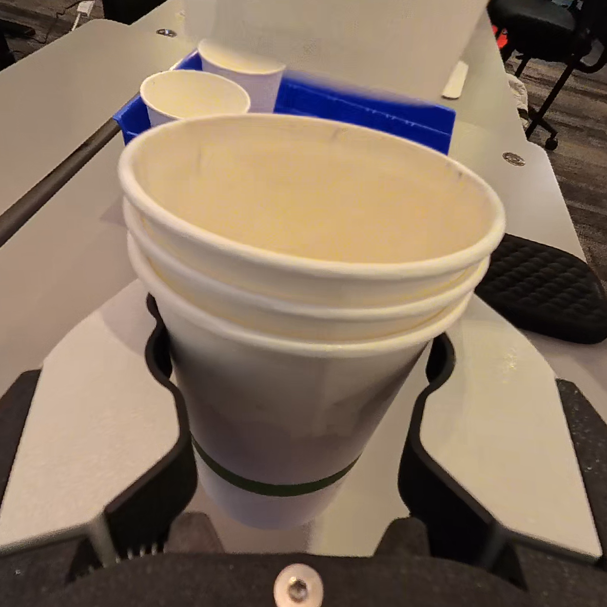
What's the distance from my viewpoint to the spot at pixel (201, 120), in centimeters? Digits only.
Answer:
11.7
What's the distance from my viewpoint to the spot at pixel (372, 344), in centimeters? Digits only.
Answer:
8.0
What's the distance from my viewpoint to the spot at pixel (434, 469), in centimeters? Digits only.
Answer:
6.9
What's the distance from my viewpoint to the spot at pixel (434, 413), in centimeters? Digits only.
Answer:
7.9
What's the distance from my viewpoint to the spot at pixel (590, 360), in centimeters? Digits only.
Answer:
39.9
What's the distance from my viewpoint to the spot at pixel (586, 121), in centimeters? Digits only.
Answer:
271.7
